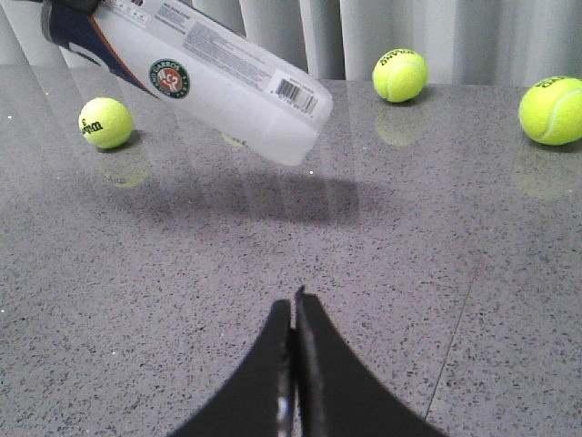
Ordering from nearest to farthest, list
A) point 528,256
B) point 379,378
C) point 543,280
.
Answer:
point 379,378
point 543,280
point 528,256

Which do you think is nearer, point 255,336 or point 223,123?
point 255,336

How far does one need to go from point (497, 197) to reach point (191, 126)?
0.42 meters

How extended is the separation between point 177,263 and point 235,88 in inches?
6.24

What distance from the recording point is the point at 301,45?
2.394 ft

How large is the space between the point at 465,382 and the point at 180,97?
10.51 inches

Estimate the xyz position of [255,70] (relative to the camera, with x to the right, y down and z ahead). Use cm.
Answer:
(-2.9, -10.2, 32.8)

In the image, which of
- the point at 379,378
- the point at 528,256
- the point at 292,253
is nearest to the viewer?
the point at 379,378

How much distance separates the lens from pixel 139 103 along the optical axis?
0.76 metres

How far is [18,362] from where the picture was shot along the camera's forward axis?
1.059 feet

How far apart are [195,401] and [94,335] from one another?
109 millimetres

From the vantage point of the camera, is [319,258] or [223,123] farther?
[319,258]

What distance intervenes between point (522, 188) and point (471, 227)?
7.2 centimetres

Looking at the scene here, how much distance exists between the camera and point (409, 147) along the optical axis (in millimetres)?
485

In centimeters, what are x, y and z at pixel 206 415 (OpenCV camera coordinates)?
(-1.3, 3.1, 6.7)

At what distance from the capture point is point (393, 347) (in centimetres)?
28.0

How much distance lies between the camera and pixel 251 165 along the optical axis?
51.3cm

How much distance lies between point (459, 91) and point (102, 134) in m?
0.47

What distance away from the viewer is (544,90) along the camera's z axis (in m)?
0.41

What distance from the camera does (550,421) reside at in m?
0.23

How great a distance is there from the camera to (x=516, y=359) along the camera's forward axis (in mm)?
261

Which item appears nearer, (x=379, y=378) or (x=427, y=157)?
(x=379, y=378)

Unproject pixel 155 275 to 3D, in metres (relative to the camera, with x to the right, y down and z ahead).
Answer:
(-0.118, 0.056, 0.378)
